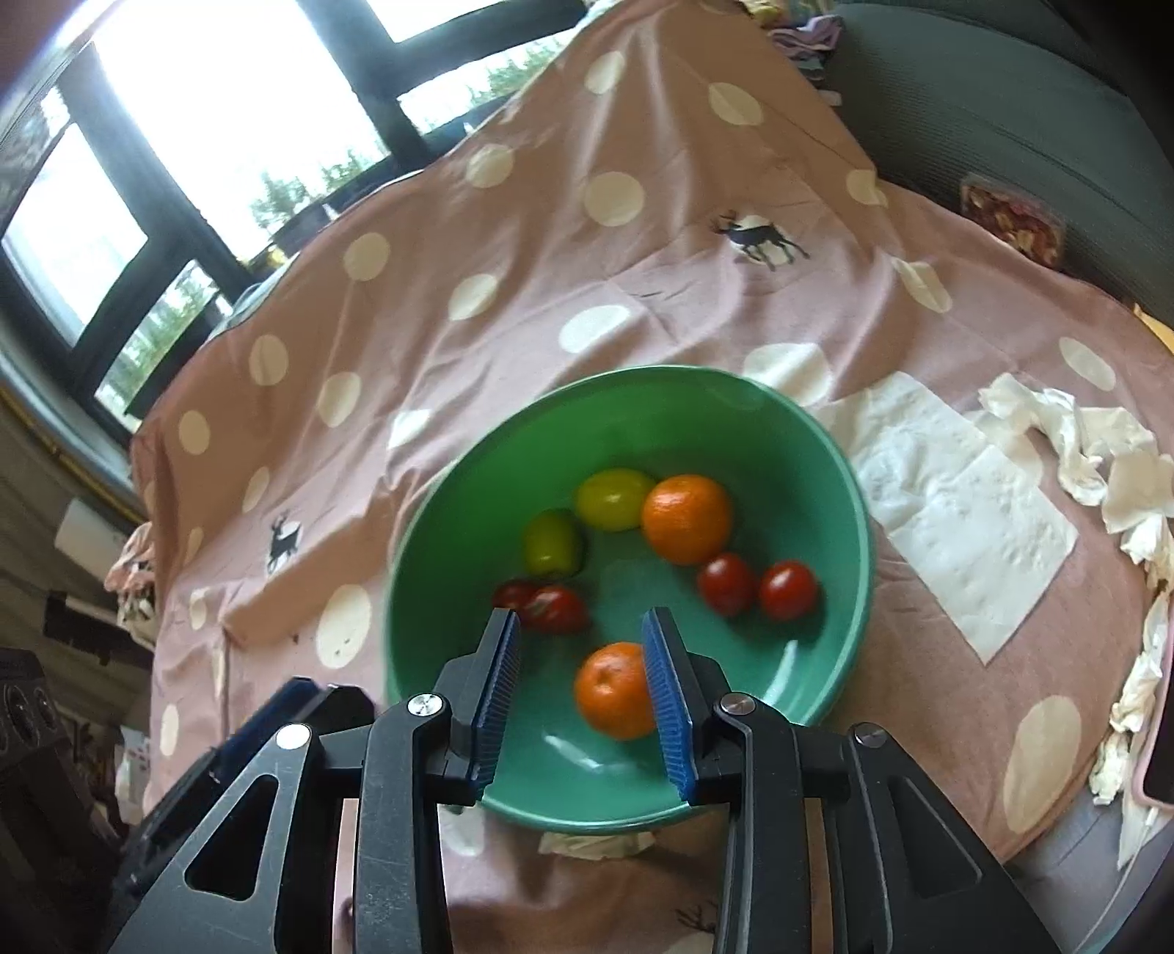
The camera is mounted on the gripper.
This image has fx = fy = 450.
Q1. How far are the yellow-green fruit seen at (609, 501) and the orange seen at (687, 518) from each other? [inches] Answer in a sentence.
A1. My estimate is 2.0 inches.

Q2. In the real world, how wide is the orange seen at (687, 518)? [inches] Tell me briefly.
A2. Approximately 1.7 inches.

Q3. Tell me the distance between the camera and the cloth seen at (560, 249). [inches] Tell me briefly.
A3. Somewhere near 17.6 inches.

Q4. Which is the closer of the two, the orange seen at (687, 518) or the yellow-green fruit seen at (609, 501)? Answer in a sentence.
A4. The orange is closest.

